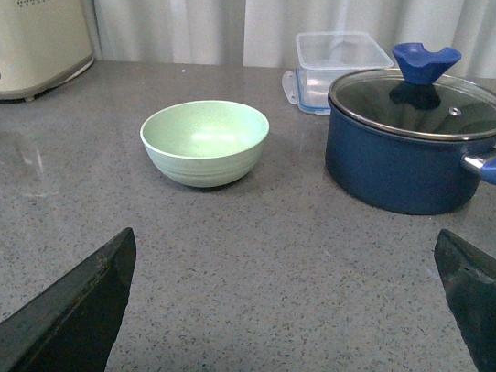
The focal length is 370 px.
Q1. Because of the dark blue pot near <399, 174>, which side of the frame is the safe lane, left or right?
1. right 2. left
A1. 2

Q2. Scanning sideways across the image, starting from which edge, left or right, would the dark blue pot near <399, 174> turn up later?
1. left 2. right
A2. 1

